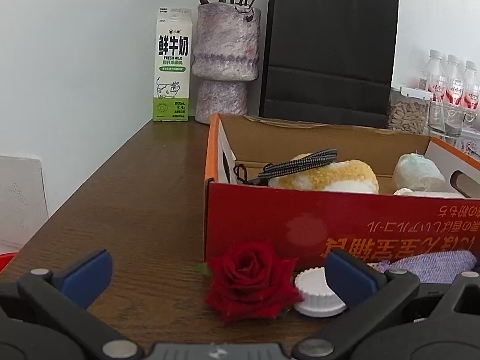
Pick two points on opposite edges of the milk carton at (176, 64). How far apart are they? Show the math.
Actual size ~ 7.0 cm
Edge pixels: (155, 64), (190, 65)
Size in pixels = sqrt((190 - 155)**2 + (65 - 64)**2) = 35 px
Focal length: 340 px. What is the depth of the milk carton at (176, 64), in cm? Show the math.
Distance = focal length * actual size / size in pixels = 340 * 7.0 / 35 = 68.0 cm
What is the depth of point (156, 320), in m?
0.191
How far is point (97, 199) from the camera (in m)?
0.335
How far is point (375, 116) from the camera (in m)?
0.615
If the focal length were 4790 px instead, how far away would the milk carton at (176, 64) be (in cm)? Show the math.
Distance = focal length * actual size / size in pixels = 4790 * 7.0 / 35 = 958.0 cm
